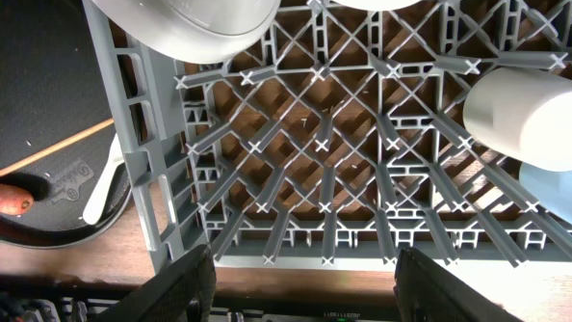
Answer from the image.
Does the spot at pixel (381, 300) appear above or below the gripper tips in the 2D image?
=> In the 2D image, the spot at pixel (381, 300) is below the gripper tips.
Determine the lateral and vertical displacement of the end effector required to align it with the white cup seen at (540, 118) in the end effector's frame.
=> Adjust 14.3 centimetres right and 0.9 centimetres up.
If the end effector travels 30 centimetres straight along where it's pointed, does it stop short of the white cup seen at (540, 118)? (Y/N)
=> N
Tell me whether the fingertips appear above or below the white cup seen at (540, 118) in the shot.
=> The fingertips appear below the white cup seen at (540, 118) in the shot.
